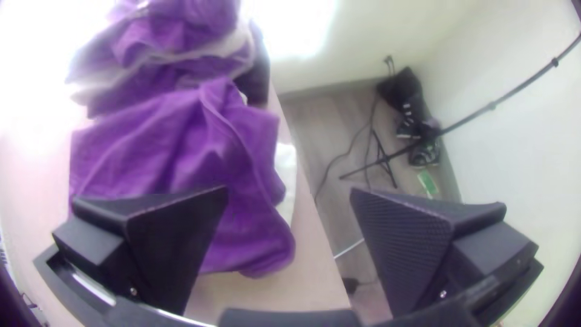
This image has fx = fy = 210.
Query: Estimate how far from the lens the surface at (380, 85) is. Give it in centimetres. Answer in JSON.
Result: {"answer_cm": 136.5}
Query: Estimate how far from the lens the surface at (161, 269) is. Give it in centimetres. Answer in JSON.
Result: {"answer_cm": 5.0}
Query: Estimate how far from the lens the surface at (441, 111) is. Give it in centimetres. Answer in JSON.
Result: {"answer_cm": 119.4}
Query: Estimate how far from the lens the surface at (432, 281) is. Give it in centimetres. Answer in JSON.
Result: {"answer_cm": 4.2}
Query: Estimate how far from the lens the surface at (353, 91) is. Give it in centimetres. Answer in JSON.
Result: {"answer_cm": 136.9}
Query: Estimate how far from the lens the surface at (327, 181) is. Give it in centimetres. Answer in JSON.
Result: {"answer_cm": 114.8}
